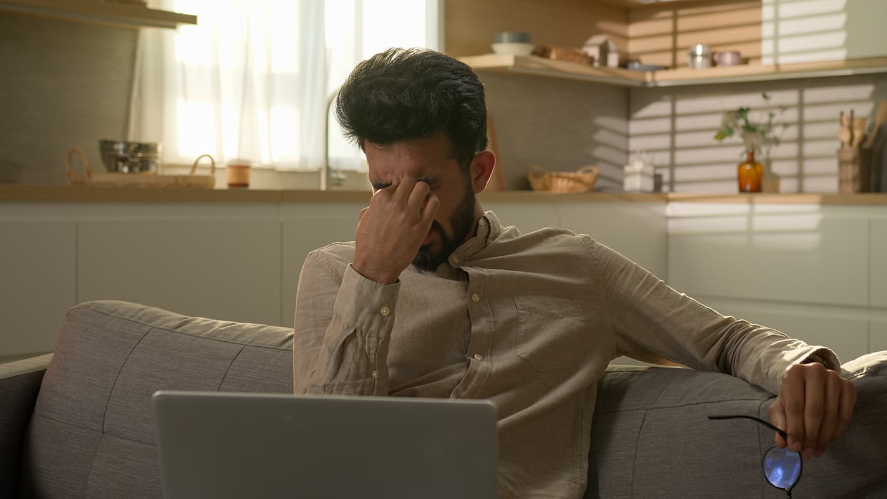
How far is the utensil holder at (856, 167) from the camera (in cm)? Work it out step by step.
Endpoints: (854, 147), (854, 193)
Real size ≈ 23.9 cm
Size in the image = 193 - 147 = 46 px
Focal length ≈ 980 px
Depth = focal length · real size / size in the image = 980 · 23.9 / 46 = 509.2 cm
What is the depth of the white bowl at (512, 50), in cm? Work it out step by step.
Endpoints: (491, 47), (533, 50)
Real size ≈ 20.9 cm
Size in the image = √((533 - 491)² + (50 - 47)²) = 42 px
Depth = focal length · real size / size in the image = 980 · 20.9 / 42 = 487.7 cm
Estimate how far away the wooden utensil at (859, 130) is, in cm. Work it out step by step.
Endpoints: (861, 117), (856, 147)
Real size ≈ 15.6 cm
Size in the image = √((861 - 856)² + (147 - 117)²) = 30 px
Depth = focal length · real size / size in the image = 980 · 15.6 / 30 = 509.6 cm
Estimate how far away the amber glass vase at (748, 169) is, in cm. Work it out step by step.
Endpoints: (750, 150), (750, 192)
Real size ≈ 22.7 cm
Size in the image = 192 - 150 = 42 px
Depth = focal length · real size / size in the image = 980 · 22.7 / 42 = 529.7 cm
